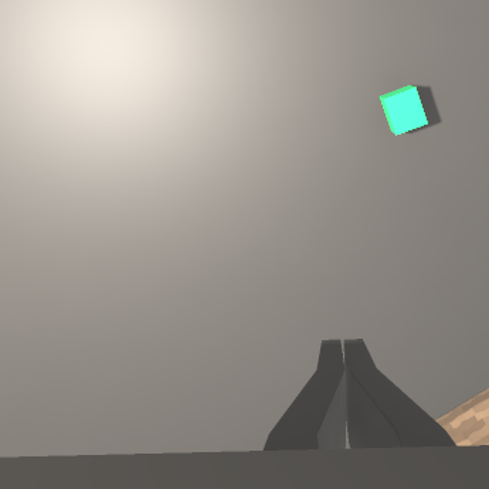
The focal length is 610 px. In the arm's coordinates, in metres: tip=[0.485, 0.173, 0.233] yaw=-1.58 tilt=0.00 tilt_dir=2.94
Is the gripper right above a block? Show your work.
Block: at (403, 109)
Where the gripper would land: (317, 182)
Gap right in the picture ≈ 0.056 m
Gap up in the picture ≈ 0.052 m
Picture right, in the arm's axes = (cos(yaw), sin(yaw)) = (cos(-1.58), sin(-1.58)) = (-0.009, -1.000)
Picture up, in the arm's axes = (-sin(yaw), cos(yaw)) = (1.000, -0.009)
Move = gap right × picture right + gap up × picture up = 0.056 × (-0.009, -1.000) + 0.052 × (1.000, -0.009) = (0.051, -0.056) m
Target = tip + move = (0.485, 0.173) + (0.051, -0.056) = (0.536, 0.117) m
Distance to move = √(0.051² + (-0.056)²) = 0.076 m
Lined up (within 0.02 m)? 0.076 ≥ 0.02, so no
